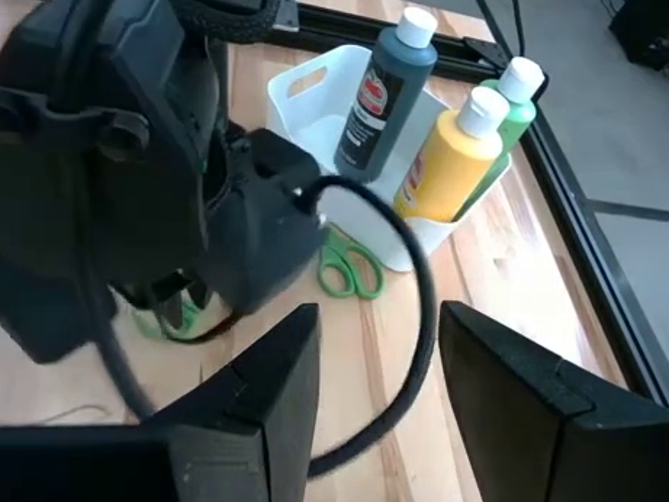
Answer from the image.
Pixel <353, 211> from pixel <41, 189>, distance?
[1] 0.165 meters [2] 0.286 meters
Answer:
2
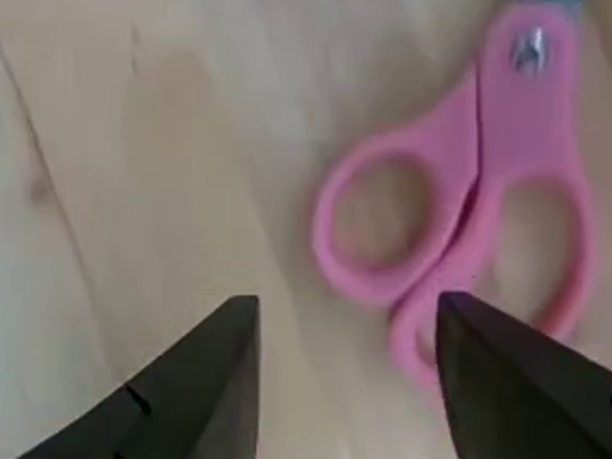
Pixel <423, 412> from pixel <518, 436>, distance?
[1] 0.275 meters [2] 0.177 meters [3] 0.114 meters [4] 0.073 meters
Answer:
4
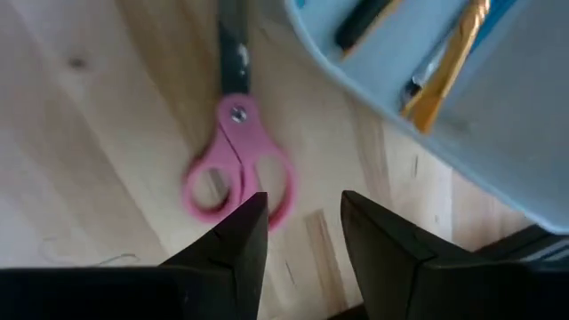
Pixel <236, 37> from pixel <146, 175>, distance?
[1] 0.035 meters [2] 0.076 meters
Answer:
2
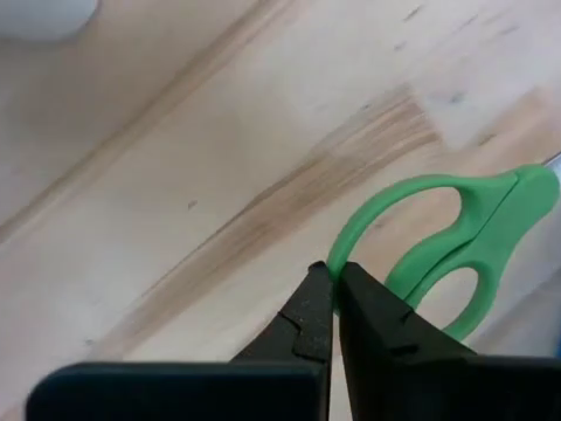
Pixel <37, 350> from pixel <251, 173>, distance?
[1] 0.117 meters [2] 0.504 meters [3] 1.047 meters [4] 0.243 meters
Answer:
1
